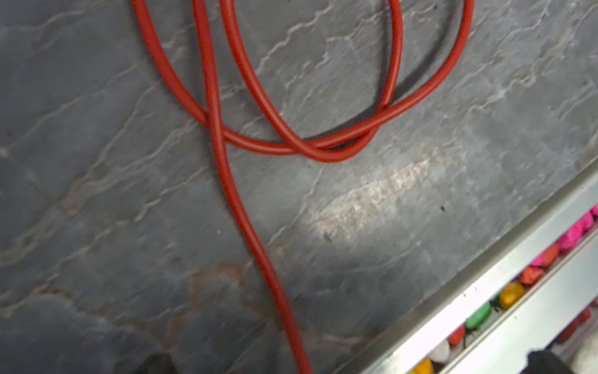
nearer the camera? pixel (430, 233) or pixel (15, 121) Pixel (15, 121).
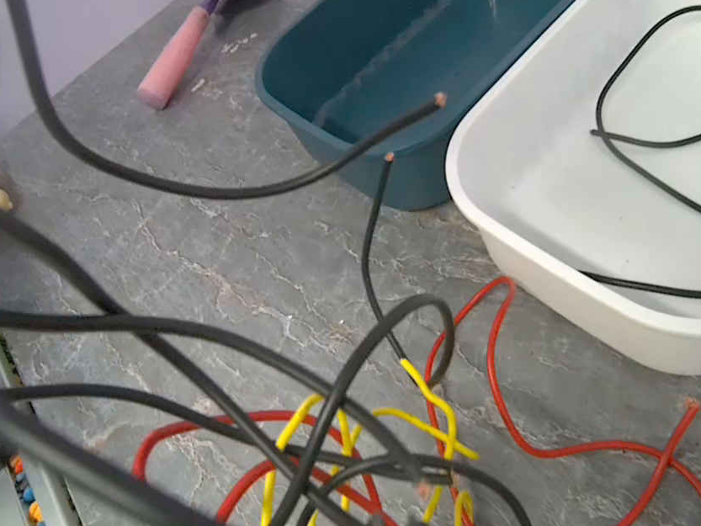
nearer the camera? pixel (51, 357) or pixel (612, 171) Pixel (612, 171).
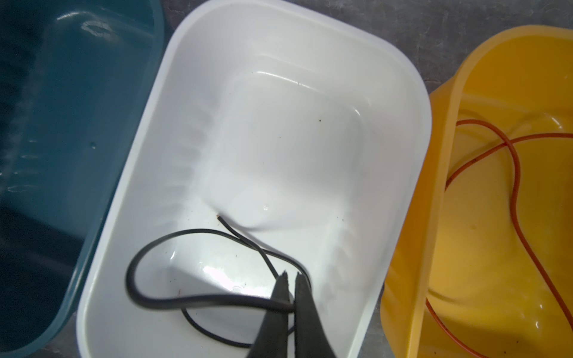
nearer the camera? pixel (201, 79) or pixel (158, 22) Pixel (158, 22).
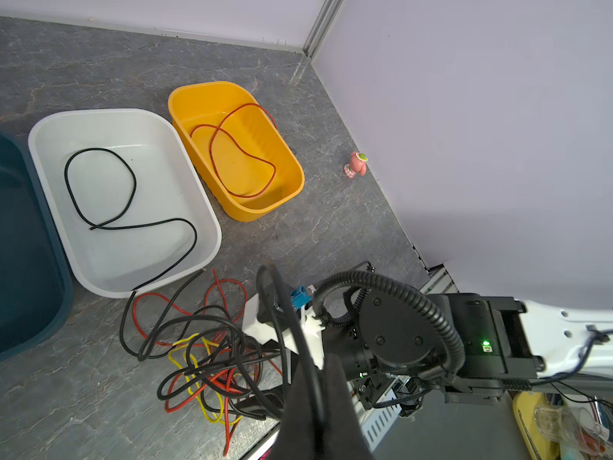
nearer the camera? pixel (297, 48) or pixel (213, 40) Pixel (213, 40).
